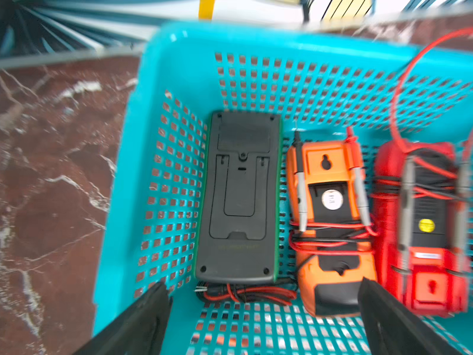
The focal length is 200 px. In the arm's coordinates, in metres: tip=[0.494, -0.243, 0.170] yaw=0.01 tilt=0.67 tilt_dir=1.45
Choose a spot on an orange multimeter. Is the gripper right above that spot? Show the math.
Orange multimeter: pixel (331, 242)
Going straight down, the gripper lands at: (255, 254)
Error right in the picture ≈ 0.075 m
Error up in the picture ≈ 0.009 m
Picture right, in the arm's axes = (cos(yaw), sin(yaw)) = (cos(0.01), sin(0.01)) = (1.000, 0.010)
Picture up, in the arm's axes = (-sin(yaw), cos(yaw)) = (-0.010, 1.000)
Move = error right × picture right + error up × picture up = 0.075 × (1.000, 0.010) + 0.009 × (-0.010, 1.000) = (0.075, 0.010) m
New position = tip + move = (0.494, -0.243) + (0.075, 0.010) = (0.569, -0.233) m
Distance to move = √(0.075² + 0.010²) = 0.076 m
Lined up (within 0.02 m)? 0.076 ≥ 0.02, so no
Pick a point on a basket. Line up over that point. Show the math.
Basket: pixel (323, 80)
Going straight down, the gripper lands at: (255, 254)
Error right in the picture ≈ 0.064 m
Error up in the picture ≈ 0.153 m
Picture right, in the arm's axes = (cos(yaw), sin(yaw)) = (cos(0.01), sin(0.01)) = (1.000, 0.010)
Picture up, in the arm's axes = (-sin(yaw), cos(yaw)) = (-0.010, 1.000)
Move = error right × picture right + error up × picture up = 0.064 × (1.000, 0.010) + 0.153 × (-0.010, 1.000) = (0.062, 0.154) m
New position = tip + move = (0.494, -0.243) + (0.062, 0.154) = (0.556, -0.089) m
Distance to move = √(0.062² + 0.154²) = 0.166 m
Lined up before the move (within 0.02 m)? 0.166 ≥ 0.02, so no
